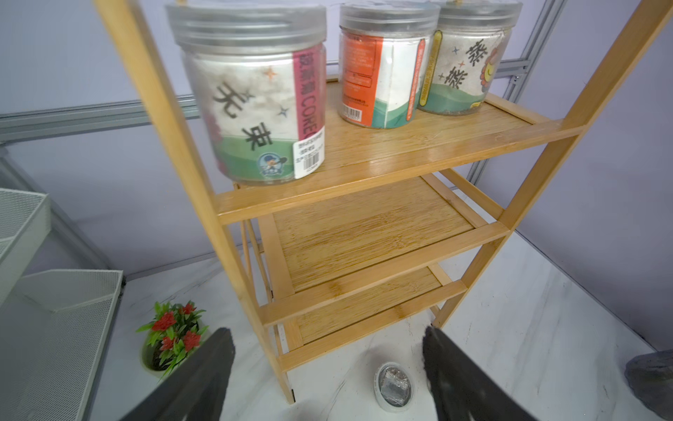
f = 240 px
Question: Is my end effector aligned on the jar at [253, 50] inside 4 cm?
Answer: No

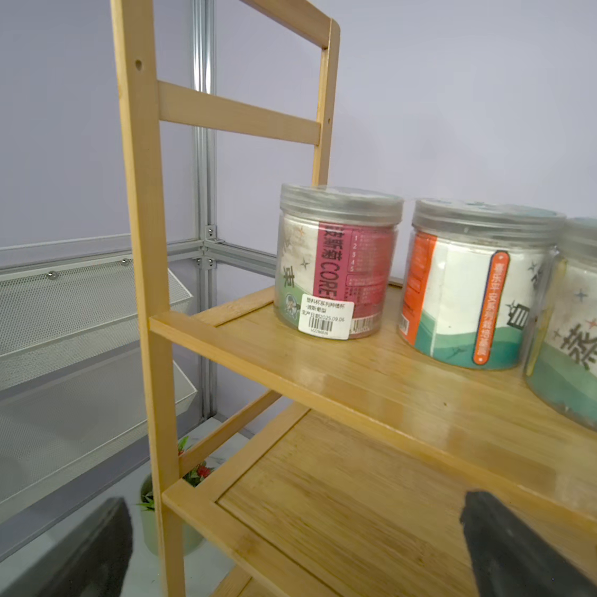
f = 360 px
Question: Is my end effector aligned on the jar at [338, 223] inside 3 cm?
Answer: No

